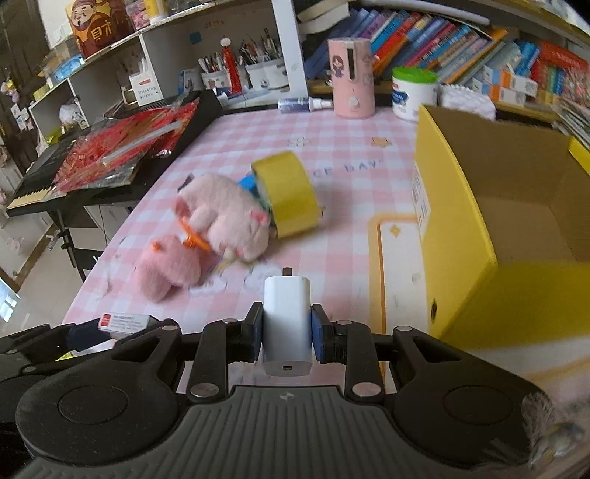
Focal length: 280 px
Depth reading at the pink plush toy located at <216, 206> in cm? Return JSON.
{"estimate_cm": 25.9}
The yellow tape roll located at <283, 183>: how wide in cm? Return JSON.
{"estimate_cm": 4.6}
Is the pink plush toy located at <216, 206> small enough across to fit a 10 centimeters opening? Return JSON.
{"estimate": true}
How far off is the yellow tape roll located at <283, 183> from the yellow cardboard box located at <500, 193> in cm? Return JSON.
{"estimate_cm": 29.0}
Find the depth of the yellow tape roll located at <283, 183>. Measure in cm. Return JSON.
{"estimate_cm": 25.0}
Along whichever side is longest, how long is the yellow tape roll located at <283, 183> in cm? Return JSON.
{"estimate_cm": 8.1}
